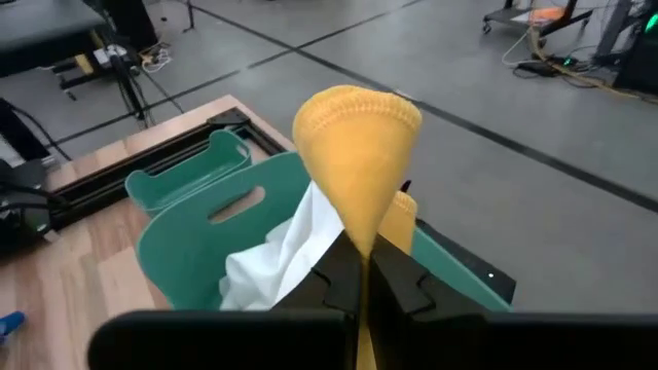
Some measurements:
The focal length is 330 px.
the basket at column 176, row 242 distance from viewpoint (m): 0.30
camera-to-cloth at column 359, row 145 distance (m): 0.10
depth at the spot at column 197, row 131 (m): 0.58
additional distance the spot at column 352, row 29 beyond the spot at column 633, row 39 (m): 1.31
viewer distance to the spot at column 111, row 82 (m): 3.12
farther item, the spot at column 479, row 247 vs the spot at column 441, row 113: spot at column 441, row 113
